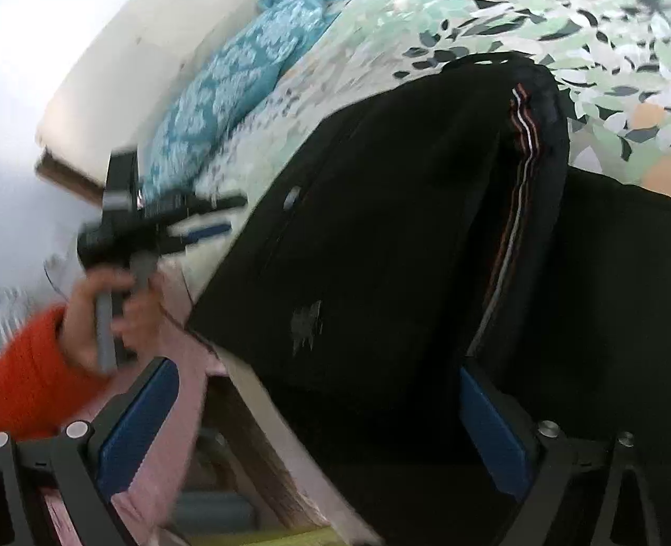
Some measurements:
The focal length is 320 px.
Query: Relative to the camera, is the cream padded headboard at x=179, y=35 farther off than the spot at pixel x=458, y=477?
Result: yes
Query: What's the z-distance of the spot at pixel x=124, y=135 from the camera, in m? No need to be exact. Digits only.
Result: 0.74
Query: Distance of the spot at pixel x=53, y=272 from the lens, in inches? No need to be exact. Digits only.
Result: 33
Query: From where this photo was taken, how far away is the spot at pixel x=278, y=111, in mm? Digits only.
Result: 527
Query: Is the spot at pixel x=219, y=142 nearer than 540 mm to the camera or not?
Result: no
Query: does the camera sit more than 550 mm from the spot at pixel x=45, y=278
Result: yes
